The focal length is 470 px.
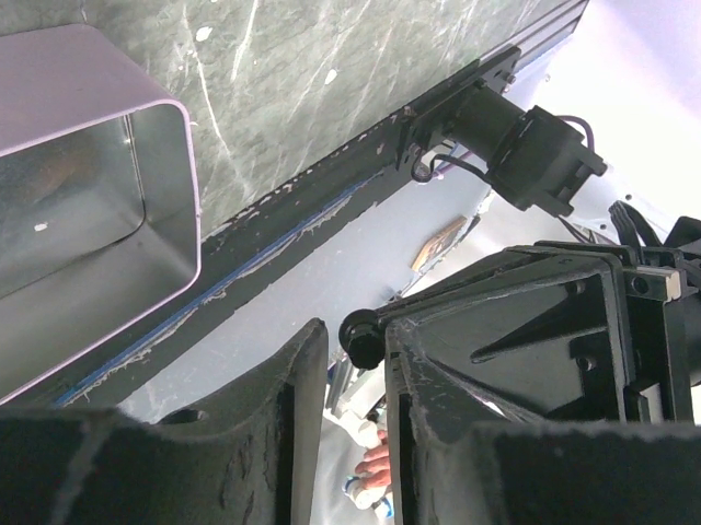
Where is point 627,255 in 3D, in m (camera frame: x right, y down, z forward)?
(0.101, -0.003, 0.167)

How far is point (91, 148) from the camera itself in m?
0.211

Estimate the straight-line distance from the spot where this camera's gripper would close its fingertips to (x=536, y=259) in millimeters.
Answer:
83

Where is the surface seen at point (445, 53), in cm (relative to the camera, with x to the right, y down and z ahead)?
(8.2, -18.1, 40.4)

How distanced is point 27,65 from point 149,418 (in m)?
0.348

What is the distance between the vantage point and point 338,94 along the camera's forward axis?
32.7 centimetres

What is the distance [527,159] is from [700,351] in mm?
287

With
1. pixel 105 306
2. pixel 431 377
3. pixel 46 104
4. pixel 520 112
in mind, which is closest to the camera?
pixel 431 377

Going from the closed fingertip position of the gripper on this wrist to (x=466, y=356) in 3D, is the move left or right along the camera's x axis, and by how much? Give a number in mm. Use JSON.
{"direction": "right", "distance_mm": 39}

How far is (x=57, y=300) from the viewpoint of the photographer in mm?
235

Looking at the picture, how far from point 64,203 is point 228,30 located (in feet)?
0.360

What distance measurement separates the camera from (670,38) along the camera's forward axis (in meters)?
0.559

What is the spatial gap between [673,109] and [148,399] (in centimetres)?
70.4

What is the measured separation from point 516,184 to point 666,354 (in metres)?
0.303

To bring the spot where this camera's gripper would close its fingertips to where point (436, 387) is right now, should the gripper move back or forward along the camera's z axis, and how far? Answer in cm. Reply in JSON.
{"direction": "back", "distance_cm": 6.3}

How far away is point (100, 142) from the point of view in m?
0.212

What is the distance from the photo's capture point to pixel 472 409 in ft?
0.245

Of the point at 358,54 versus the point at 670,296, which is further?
the point at 358,54

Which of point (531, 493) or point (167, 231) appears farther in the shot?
point (167, 231)

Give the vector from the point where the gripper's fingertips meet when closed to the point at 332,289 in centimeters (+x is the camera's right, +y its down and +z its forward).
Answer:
(-2.3, 1.5, 43.6)

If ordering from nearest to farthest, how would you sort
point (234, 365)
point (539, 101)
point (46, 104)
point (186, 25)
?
point (46, 104), point (186, 25), point (234, 365), point (539, 101)

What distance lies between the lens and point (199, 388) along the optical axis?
0.468m

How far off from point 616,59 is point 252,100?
1.879 feet

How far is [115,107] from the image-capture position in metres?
0.151

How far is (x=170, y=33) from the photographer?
20.4 cm

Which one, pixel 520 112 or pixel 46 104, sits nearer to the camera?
pixel 46 104

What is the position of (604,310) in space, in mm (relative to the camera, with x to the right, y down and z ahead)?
(89, 17, 161)
